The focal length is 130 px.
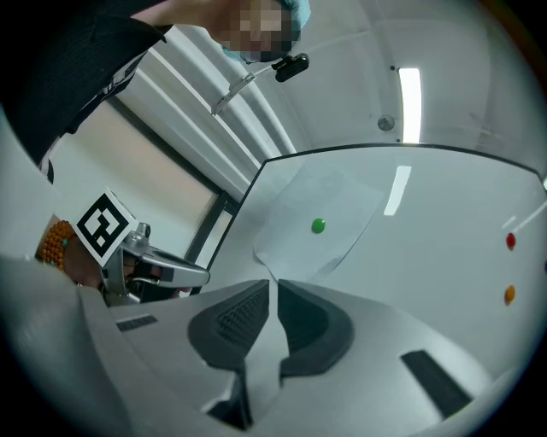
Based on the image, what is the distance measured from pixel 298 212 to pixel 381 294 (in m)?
0.252

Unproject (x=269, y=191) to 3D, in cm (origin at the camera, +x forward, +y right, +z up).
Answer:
(43.6, -1.3, 8.5)

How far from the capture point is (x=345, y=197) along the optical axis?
0.283 metres

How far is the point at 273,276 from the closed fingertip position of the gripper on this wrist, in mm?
200

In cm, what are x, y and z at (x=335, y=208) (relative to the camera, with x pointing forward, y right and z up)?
(28.5, 14.5, 1.8)

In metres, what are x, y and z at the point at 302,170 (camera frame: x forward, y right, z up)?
(0.400, 0.095, 0.150)

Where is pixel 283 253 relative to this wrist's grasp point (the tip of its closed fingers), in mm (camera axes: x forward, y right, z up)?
(196, 30, -35)

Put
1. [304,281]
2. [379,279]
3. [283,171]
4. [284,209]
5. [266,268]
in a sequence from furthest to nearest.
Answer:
[283,171] → [284,209] → [266,268] → [304,281] → [379,279]

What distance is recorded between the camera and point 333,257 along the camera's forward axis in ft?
0.786

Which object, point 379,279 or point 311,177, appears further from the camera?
point 311,177

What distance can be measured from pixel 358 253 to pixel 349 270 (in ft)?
0.125

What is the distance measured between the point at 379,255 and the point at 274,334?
261mm

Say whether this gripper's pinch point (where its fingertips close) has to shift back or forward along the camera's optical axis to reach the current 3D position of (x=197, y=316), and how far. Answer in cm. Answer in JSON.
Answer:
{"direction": "back", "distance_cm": 6.0}

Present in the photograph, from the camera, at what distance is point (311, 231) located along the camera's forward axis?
291mm

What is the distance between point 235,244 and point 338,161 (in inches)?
16.07

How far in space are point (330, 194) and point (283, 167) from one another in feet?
0.729

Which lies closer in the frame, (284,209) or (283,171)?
(284,209)

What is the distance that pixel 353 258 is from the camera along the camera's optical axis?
21.9cm

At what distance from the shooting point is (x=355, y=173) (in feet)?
0.970

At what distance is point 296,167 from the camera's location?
423 mm

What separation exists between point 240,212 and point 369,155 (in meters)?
0.455

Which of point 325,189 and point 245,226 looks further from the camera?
point 245,226

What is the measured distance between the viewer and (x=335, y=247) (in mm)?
247

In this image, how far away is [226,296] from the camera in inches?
2.80

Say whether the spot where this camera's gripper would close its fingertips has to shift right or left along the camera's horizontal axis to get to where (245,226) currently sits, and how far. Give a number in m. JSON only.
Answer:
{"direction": "left", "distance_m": 0.084}

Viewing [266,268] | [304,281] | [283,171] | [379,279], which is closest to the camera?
[379,279]

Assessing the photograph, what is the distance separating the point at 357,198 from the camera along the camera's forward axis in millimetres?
265
